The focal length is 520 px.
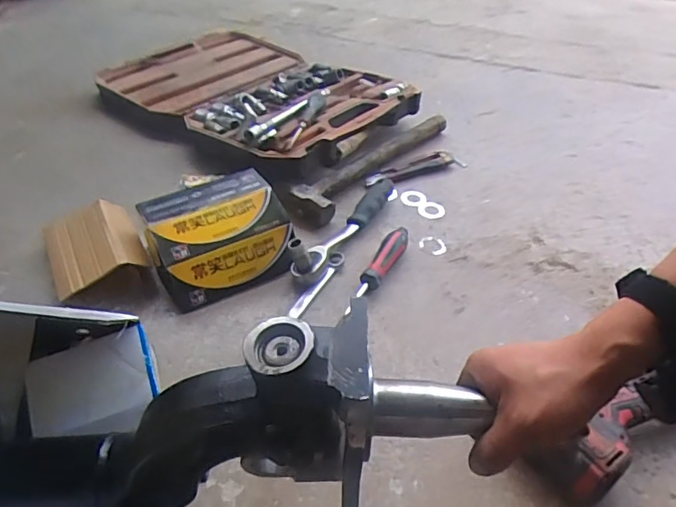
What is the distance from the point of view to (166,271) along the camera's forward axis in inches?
24.70

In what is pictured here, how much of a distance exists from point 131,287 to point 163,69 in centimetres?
58.4

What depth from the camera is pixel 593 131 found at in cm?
103.6

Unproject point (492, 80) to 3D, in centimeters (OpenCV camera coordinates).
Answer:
(35.0, -39.1, 116.8)

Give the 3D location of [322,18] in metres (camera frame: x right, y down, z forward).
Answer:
(-0.043, -0.638, 1.401)

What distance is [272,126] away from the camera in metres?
0.828

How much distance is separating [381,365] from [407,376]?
3.1 centimetres

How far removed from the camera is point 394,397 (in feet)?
1.188

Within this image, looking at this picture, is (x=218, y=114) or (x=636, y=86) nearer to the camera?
(x=218, y=114)

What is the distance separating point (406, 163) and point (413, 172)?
23mm

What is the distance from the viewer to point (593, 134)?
1.031m

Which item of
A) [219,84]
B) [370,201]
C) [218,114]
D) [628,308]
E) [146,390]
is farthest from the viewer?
[219,84]

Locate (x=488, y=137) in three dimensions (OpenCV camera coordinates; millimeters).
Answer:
(288, -222, 989)

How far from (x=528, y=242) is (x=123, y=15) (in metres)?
1.181

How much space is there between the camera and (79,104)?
98.0 centimetres

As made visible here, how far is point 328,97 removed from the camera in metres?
0.928

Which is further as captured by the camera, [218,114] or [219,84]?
[219,84]

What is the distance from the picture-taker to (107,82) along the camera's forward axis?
1015 millimetres

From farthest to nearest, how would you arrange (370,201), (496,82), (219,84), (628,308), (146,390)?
(496,82)
(219,84)
(370,201)
(146,390)
(628,308)

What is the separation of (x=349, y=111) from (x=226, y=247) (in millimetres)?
380

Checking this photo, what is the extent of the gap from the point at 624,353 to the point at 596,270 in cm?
43.9

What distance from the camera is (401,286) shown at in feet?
2.268

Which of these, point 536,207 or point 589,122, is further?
point 589,122
